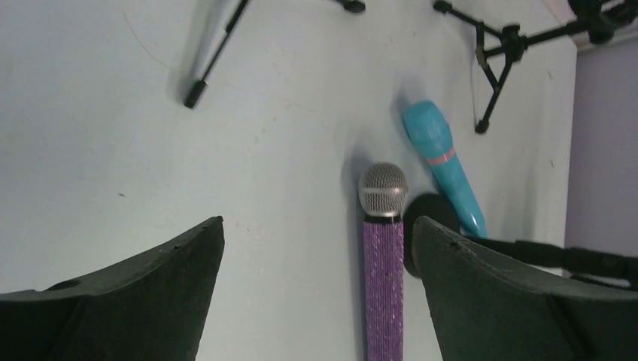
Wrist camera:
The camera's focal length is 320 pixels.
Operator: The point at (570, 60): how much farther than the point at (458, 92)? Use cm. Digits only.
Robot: 28.0
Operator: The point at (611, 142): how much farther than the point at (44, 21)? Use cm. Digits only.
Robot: 53.7
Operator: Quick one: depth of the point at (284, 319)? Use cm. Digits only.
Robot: 29.2
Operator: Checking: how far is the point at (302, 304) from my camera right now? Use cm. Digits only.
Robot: 30.4
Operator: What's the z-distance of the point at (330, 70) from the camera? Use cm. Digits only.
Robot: 32.2
